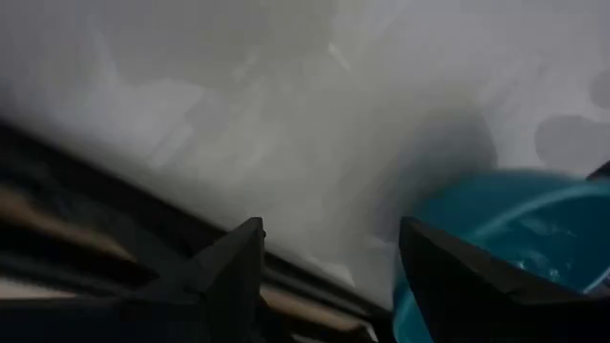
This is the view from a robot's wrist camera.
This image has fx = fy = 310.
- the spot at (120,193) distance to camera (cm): 18.8
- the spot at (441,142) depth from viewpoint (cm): 24.7
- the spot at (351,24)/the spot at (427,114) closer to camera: spot at (351,24)
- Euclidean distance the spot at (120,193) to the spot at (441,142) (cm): 23.1
